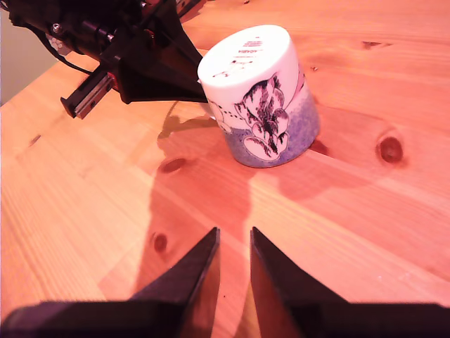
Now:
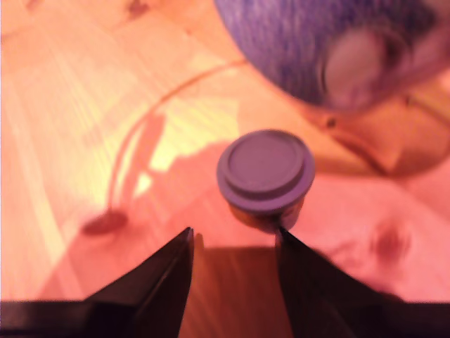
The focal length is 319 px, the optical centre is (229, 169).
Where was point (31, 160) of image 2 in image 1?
[121, 157]
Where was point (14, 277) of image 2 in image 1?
[135, 202]
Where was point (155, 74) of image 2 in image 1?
hidden
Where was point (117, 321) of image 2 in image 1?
on the gripper
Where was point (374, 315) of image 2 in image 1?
on the gripper
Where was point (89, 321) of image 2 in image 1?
on the gripper
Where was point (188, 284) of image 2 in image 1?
on the gripper
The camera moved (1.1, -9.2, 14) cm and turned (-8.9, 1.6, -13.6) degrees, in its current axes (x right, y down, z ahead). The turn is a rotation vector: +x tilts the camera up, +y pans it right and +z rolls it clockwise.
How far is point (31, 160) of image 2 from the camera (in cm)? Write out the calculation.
Match in image 1: (121, 157)
Lens distortion: small
With the camera's turn undone = (121, 157) rotated by (8.9, -1.6, 13.6) degrees = (120, 79)
Parallax in x = 120 - 31 = 89 px
Pixels from centre = 120 - 229 = -109 px
Depth = (focal length · move right - pixels from centre · move ahead) / parallax = (319 · 1.1 - (-109) · 14) / 89 = (350.9 - (-1526)) / 89 = 1876.9 / 89 = 21.1 cm
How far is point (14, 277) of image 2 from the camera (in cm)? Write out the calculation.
Match in image 1: (135, 202)
Lens distortion: small
With the camera's turn undone = (135, 202) rotated by (8.9, -1.6, 13.6) degrees = (126, 129)
Parallax in y = 129 - 277 = -148 px
Pixels from centre = 129 - 169 = -40 px
Depth = (focal length · move down - pixels from centre · move ahead) / parallax = (319 · (-9.2) - (-40) · 14) / (-148) = (-2934.8 - (-560)) / (-148) = -2374.8 / (-148) = 16.0 cm
